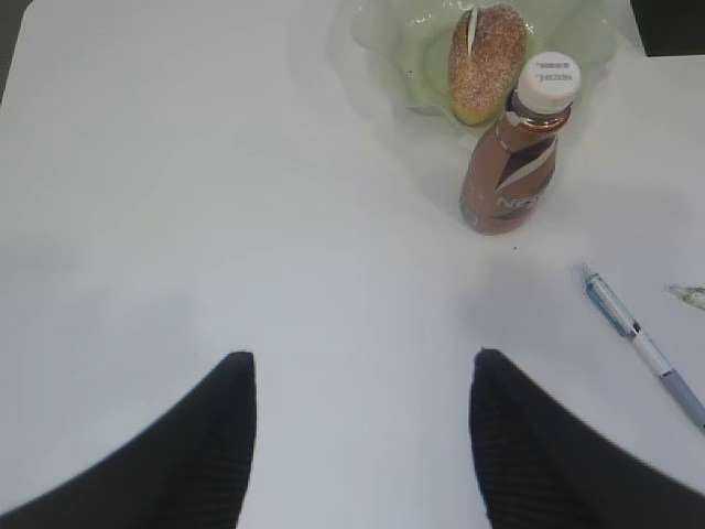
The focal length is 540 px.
**Question:** does pixel (627, 19) sit closer to the lens than pixel (478, 262) does
Reply YES or NO.
**Answer:** NO

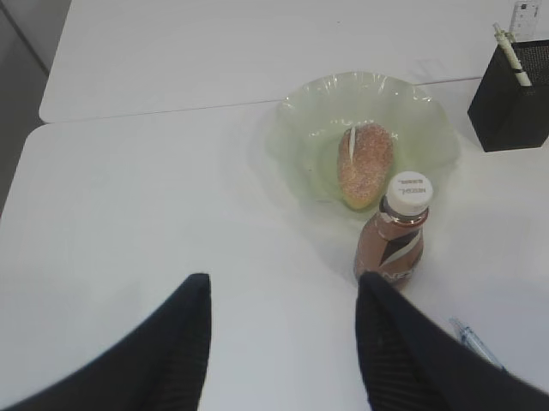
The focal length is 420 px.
**Question:** does pixel (361, 68) sit closer to the lens than pixel (49, 349) does
Reply YES or NO.
**Answer:** NO

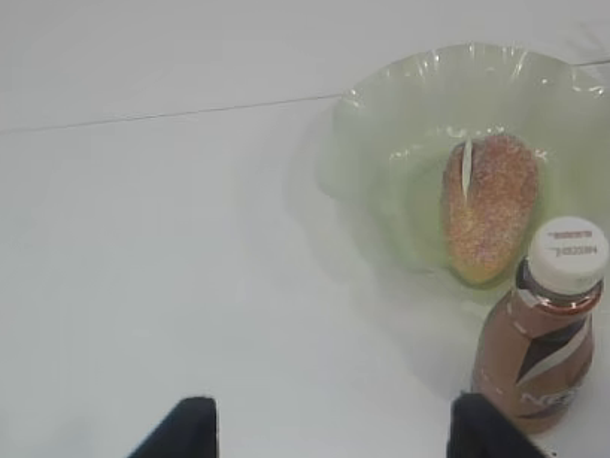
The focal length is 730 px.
**Question:** does pixel (398, 436) sit closer to the lens than pixel (534, 248) does
Reply YES or NO.
**Answer:** NO

